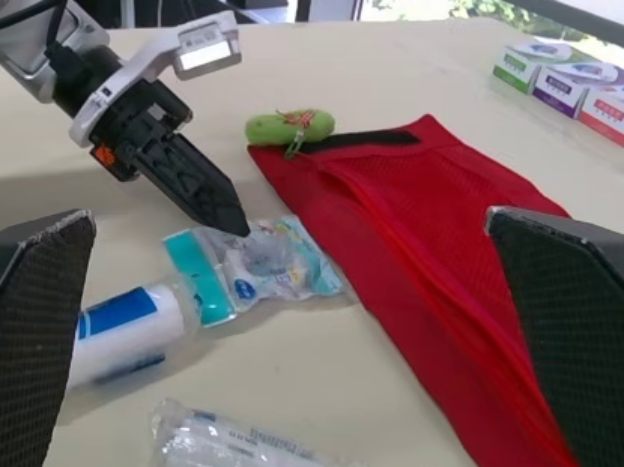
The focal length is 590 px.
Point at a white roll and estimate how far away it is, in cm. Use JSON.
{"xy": [127, 332], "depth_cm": 28.1}
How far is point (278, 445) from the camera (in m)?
0.243
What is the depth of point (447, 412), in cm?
27.5
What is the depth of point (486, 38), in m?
0.766
